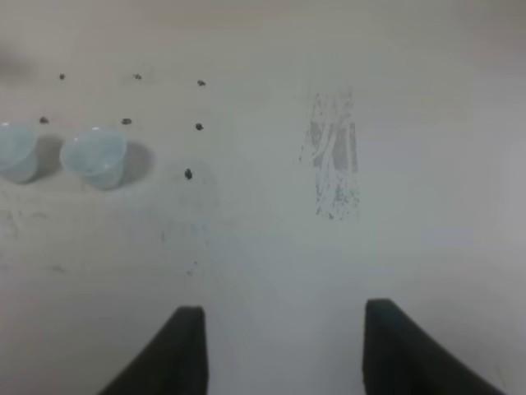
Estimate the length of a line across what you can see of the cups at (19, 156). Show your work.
True span ≈ 5.7 cm
Edges: (19, 123), (19, 183)
Apparent span = 183 - 123 = 60 px
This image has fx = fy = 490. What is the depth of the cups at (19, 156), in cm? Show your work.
Depth = focal length · true span / apparent span = 490 · 5.7 / 60 = 46.5 cm
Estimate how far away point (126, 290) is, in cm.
40.6
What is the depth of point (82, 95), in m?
0.562
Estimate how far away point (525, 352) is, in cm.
9.3
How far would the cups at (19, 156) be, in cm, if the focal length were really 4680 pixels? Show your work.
Depth = focal length · true span / apparent span = 4680 · 5.7 / 60 = 444.6 cm
